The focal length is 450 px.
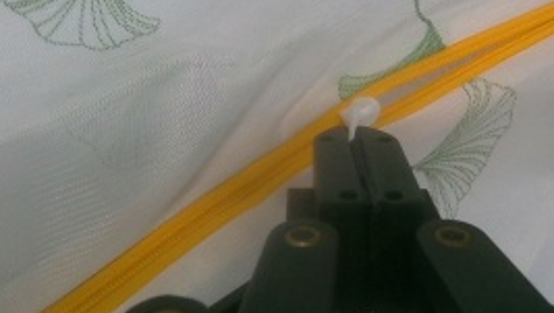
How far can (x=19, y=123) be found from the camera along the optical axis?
0.099 meters

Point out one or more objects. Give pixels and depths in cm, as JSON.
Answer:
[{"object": "orange zipper", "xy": [212, 200], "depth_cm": 11.8}]

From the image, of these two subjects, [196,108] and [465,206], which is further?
[465,206]

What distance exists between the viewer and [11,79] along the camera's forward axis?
0.405 feet

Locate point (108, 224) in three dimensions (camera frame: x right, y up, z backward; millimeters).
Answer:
(-37, -15, -102)

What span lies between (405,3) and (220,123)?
0.069 metres

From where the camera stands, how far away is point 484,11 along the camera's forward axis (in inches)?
5.74

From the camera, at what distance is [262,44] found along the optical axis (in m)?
0.116

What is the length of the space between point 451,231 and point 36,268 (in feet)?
0.274

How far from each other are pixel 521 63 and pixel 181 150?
0.408 feet

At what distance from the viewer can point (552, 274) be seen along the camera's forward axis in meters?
0.191

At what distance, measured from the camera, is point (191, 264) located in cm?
11.3

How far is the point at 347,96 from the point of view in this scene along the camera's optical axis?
13.0cm

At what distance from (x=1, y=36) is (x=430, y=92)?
124mm

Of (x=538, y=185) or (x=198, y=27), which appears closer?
(x=198, y=27)

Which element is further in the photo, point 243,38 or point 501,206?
point 501,206

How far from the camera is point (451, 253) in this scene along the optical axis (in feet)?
0.216

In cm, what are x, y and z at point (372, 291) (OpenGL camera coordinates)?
(1.7, -2.4, -8.2)
